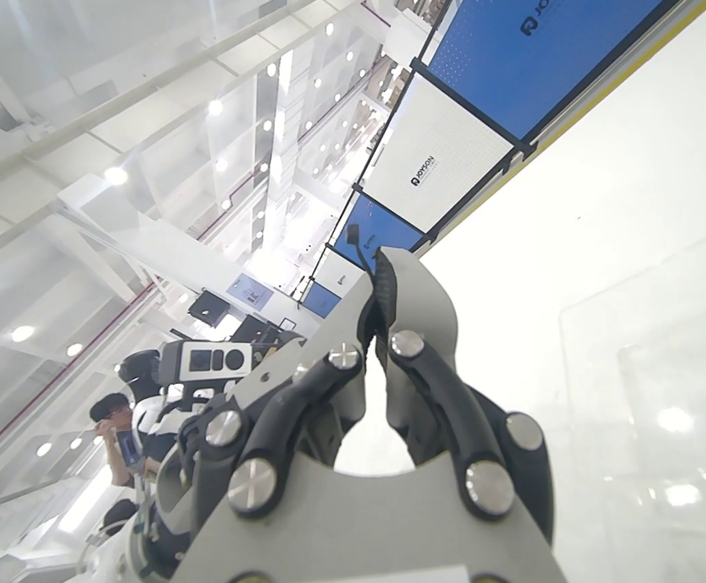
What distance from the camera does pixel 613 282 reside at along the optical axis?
20.3 cm

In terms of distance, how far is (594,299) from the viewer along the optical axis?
212mm

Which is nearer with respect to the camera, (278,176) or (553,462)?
(553,462)

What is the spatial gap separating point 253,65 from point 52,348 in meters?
6.373

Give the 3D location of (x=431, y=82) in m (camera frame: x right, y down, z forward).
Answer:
(0.542, -1.406, 1.933)

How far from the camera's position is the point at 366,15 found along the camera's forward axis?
6.337 metres

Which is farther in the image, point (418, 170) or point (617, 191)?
point (418, 170)

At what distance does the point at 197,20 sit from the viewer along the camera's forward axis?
197.93 inches

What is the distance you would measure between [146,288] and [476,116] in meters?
7.242

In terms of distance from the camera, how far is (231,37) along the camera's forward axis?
5.231 metres

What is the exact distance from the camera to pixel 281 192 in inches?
298.94

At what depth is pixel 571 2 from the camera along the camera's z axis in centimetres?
138.9

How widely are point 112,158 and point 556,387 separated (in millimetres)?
5966

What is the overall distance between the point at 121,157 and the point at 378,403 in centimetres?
573.2

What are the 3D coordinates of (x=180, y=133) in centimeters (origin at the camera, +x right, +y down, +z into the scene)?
(-293.4, -277.2, 547.2)

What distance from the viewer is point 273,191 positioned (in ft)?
24.645

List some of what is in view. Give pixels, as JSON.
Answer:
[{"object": "zip tie", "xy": [355, 234]}, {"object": "clear box", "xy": [690, 313]}]

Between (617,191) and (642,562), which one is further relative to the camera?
(617,191)
